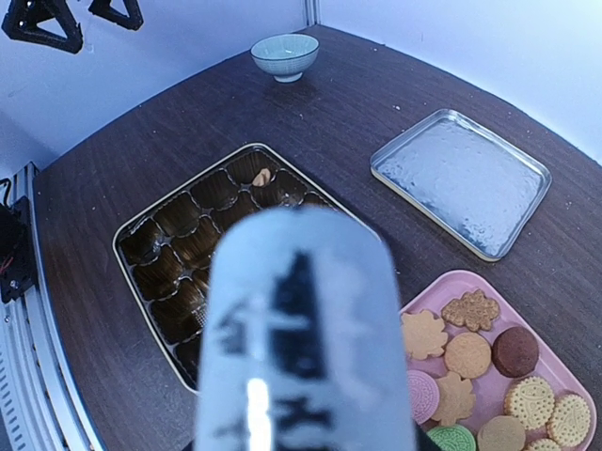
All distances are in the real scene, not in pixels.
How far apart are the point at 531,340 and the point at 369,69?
480 millimetres

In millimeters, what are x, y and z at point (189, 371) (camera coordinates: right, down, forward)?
(-82, 105, 199)

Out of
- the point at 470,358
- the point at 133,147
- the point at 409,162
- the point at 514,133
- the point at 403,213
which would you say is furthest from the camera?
the point at 133,147

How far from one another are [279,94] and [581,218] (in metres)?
0.470

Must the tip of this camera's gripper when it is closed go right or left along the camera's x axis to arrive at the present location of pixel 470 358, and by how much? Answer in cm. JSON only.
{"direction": "right", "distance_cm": 13.2}

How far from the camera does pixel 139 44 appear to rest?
482mm

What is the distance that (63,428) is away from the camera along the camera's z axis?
0.202 m

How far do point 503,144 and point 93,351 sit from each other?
0.549m

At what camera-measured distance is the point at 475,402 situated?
202 mm

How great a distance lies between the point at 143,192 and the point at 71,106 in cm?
30.6

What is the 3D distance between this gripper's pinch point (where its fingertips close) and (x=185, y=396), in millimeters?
194

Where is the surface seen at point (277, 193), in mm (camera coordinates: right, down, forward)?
(-27, -29, 308)

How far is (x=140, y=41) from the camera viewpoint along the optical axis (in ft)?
1.575

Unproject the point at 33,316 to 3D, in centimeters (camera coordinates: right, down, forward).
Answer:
(-32.6, 11.1, 27.4)

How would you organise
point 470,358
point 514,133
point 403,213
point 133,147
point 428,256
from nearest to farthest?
point 470,358, point 428,256, point 403,213, point 514,133, point 133,147

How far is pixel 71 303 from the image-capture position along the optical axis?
0.285m

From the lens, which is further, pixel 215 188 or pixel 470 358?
pixel 215 188

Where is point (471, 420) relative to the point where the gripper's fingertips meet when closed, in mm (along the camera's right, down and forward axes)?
(128, 100, 101)

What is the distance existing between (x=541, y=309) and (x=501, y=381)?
0.089 metres

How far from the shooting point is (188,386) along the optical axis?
184mm

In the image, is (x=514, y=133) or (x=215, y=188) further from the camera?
(x=514, y=133)

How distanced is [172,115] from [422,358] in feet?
1.602

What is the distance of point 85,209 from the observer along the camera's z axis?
36.7 cm

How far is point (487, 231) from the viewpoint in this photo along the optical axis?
29.8cm

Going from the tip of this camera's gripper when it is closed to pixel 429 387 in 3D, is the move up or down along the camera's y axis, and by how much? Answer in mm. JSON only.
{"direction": "down", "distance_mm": 67}

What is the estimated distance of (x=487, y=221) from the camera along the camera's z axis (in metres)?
0.304

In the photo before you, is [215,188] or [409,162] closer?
[215,188]
